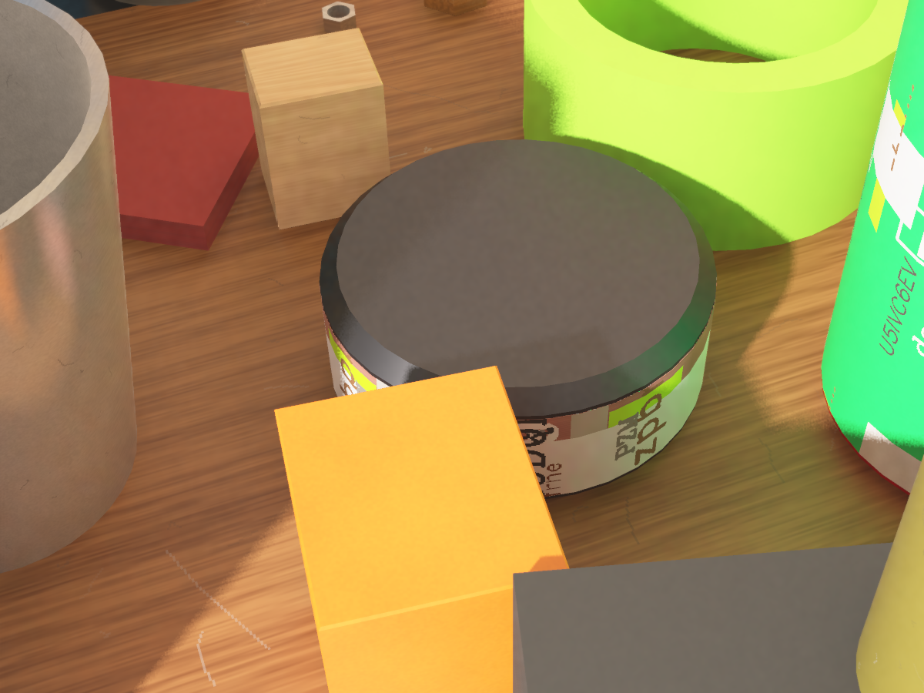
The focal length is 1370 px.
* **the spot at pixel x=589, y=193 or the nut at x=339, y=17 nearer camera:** The spot at pixel x=589, y=193
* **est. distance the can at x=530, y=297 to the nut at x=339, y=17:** 17 centimetres
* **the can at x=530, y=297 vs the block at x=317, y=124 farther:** The block
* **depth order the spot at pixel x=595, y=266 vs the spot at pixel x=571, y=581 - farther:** The spot at pixel x=595, y=266
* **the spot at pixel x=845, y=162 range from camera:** 33 centimetres
